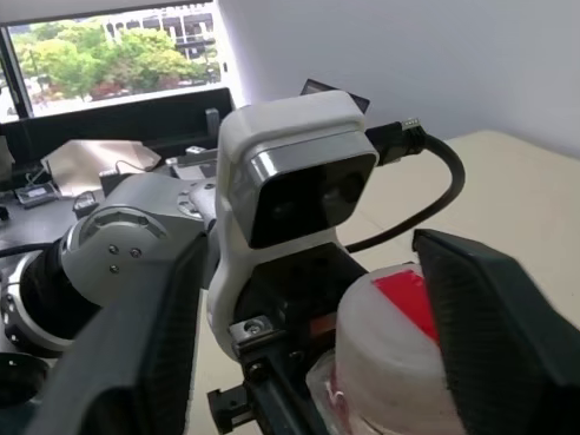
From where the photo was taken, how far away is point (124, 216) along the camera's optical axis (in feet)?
0.703

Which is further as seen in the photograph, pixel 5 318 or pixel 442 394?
pixel 5 318

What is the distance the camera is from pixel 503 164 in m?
0.729

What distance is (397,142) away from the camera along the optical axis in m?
0.157

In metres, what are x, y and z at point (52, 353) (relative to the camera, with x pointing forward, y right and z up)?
(0.259, -0.136, -0.078)

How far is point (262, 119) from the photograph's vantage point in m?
0.132

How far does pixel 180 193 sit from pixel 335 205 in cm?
10.9

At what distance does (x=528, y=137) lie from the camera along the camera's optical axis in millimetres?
786

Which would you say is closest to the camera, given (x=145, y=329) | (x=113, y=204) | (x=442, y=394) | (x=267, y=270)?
(x=145, y=329)

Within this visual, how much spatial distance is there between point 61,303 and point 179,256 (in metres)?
0.188

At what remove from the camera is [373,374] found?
98 mm

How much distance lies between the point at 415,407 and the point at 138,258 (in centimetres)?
15.9

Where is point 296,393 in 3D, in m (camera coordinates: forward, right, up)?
(0.124, 0.002, -0.046)

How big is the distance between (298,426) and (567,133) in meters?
0.770

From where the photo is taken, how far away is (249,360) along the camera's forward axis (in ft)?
0.451

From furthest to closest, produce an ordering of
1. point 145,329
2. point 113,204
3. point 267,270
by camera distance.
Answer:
point 113,204, point 267,270, point 145,329

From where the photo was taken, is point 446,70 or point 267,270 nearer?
point 267,270

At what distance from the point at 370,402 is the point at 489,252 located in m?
0.041

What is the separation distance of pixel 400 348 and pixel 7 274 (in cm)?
25.0

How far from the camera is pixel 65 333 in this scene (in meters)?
0.248

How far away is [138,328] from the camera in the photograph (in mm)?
66

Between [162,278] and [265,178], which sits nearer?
[162,278]

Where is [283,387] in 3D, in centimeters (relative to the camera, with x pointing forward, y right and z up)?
(12.7, -0.2, -4.6)
